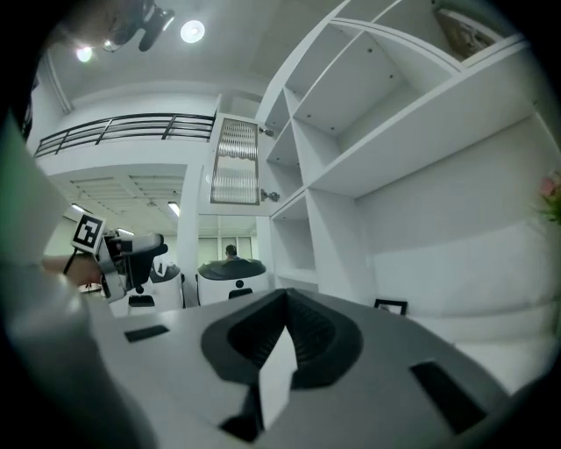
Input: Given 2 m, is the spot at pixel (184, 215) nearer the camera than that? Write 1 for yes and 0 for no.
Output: 1
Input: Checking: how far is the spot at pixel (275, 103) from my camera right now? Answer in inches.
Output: Approximately 24.2 in.
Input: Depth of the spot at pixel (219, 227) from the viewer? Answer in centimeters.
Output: Approximately 501.9 cm.
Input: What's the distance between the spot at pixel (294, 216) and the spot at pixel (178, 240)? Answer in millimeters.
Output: Approximately 1490 mm.
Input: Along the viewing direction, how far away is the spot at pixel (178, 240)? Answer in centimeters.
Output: Approximately 129.8 cm.
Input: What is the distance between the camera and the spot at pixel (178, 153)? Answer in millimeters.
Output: Approximately 1478 mm.
